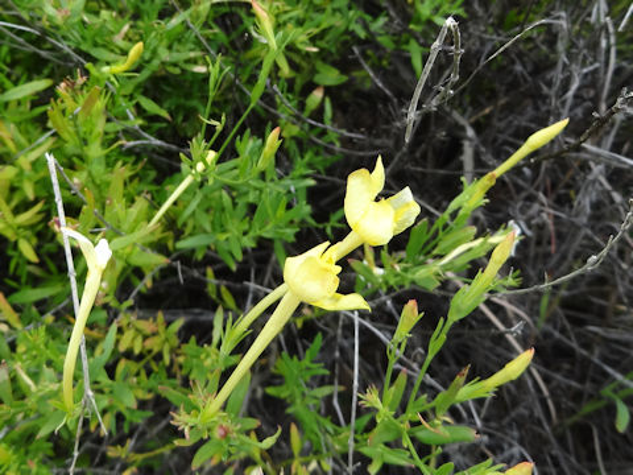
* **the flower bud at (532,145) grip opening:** 0.4 cm.
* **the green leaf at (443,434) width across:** 0.5 cm.
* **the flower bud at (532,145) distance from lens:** 29.9 cm.
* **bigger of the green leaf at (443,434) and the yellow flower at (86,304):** The yellow flower.
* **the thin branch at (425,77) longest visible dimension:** 3.6 cm.
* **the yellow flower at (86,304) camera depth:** 24.2 cm.
